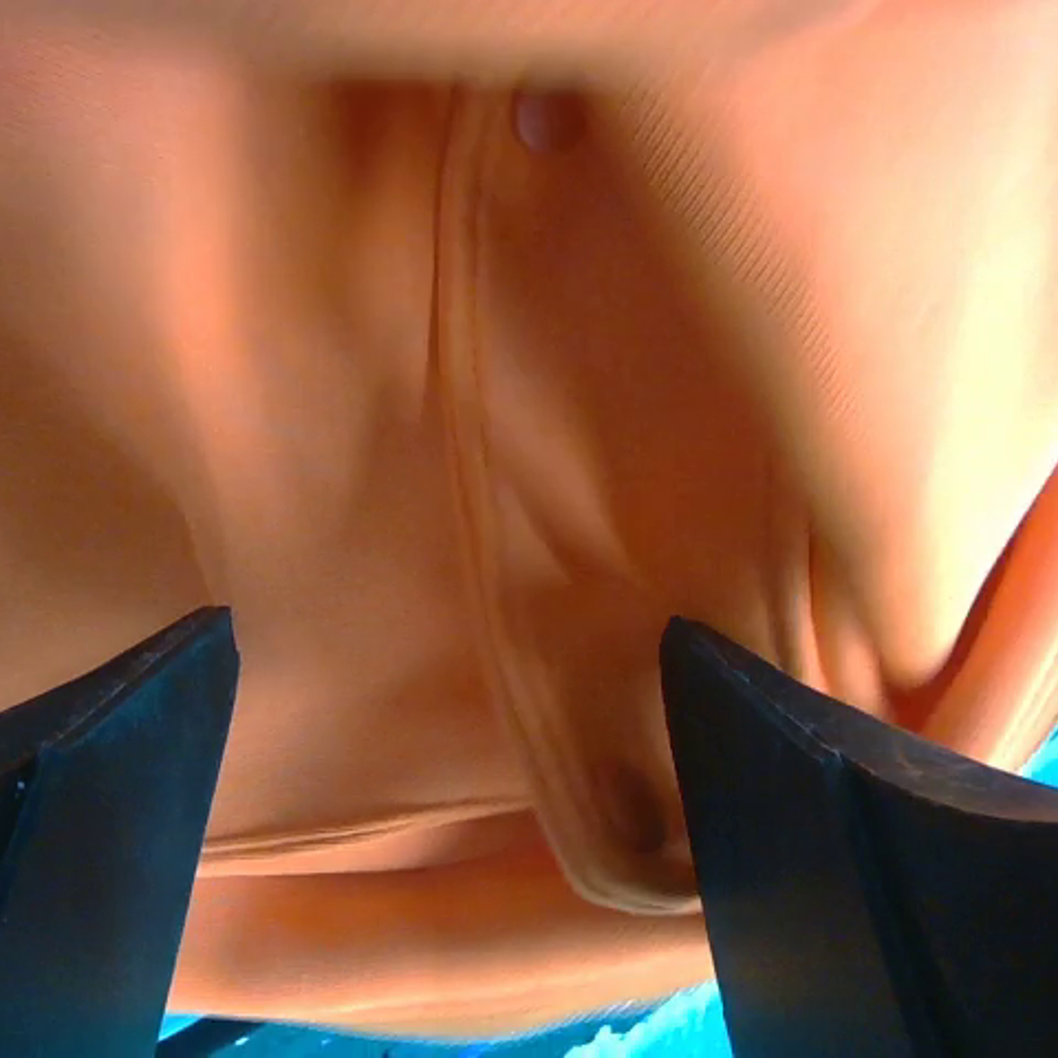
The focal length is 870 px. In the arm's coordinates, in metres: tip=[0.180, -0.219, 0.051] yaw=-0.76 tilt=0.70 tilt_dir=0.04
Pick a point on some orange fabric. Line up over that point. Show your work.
Orange fabric: at (173, 307)
Where the gripper would land: (446, 630)
Gap right in the image ~ -0.036 m
Gap up in the image ~ 0.055 m
Image right, in the arm's axes = (cos(yaw), sin(yaw)) = (cos(-0.76), sin(-0.76)) = (0.725, -0.689)
Image up, in the arm's axes = (-sin(yaw), cos(yaw)) = (0.689, 0.725)
Move = gap right * image right + gap up * image up = -0.036 * (0.725, -0.689) + 0.055 * (0.689, 0.725) = (0.012, 0.065) m
Target = tip + move = (0.180, -0.219) + (0.012, 0.065) = (0.192, -0.154) m
Distance to move = sqrt(0.012**2 + 0.065**2) = 0.066 m
Lined up before the move (within 0.02 m)? 0.066 >= 0.02, so no
